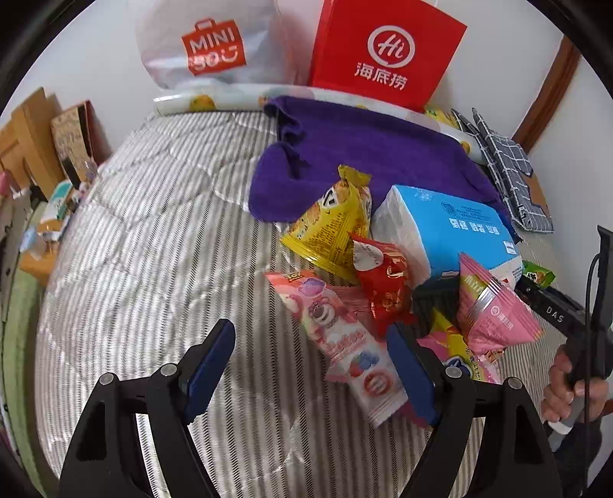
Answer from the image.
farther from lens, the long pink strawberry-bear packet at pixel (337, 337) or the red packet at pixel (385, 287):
the red packet
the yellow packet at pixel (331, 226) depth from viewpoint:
15 cm
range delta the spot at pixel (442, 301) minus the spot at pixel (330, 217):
5 cm
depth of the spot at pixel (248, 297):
17 cm
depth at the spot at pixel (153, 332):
14 cm
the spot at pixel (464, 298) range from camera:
13 cm
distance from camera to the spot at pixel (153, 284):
15 cm
